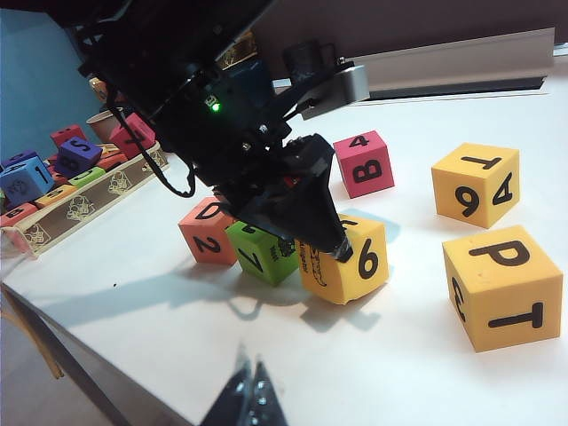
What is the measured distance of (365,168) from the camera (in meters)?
0.432

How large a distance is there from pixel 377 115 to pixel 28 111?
196.0 centimetres

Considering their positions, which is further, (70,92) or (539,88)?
(70,92)

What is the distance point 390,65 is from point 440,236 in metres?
0.488

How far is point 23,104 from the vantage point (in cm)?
194.7

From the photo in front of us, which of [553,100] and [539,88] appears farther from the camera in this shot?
[539,88]

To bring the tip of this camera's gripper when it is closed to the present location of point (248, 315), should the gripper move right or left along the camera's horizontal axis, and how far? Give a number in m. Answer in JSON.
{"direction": "left", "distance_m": 0.025}

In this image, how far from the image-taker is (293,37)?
0.875 meters

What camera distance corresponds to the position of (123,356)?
1.123 ft

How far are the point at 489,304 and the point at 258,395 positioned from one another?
0.192 m

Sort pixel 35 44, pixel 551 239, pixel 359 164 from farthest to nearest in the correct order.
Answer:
pixel 35 44, pixel 359 164, pixel 551 239

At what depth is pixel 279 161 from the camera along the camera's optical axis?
0.243m

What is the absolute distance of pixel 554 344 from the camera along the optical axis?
0.240 m

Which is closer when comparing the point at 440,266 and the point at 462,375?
the point at 462,375

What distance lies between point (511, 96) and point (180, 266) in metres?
0.486

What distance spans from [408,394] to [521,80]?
530 millimetres

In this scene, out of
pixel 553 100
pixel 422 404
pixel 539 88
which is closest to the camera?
pixel 422 404

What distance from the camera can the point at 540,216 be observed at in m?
0.335

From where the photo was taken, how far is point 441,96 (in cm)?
62.9

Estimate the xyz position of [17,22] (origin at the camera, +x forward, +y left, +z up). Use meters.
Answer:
(1.876, 1.270, 0.883)

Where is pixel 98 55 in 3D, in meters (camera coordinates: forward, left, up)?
(0.223, 0.105, 0.086)

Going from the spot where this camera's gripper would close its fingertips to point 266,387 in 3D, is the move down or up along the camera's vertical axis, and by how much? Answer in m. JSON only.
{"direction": "down", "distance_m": 0.082}

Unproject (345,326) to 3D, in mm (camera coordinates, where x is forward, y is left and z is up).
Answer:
(299, -42, -85)

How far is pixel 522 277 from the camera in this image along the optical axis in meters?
0.226

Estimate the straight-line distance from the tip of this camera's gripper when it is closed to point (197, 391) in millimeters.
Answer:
220

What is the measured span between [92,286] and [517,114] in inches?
21.50

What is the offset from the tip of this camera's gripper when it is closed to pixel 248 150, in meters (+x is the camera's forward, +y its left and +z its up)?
(0.153, 0.016, 0.075)
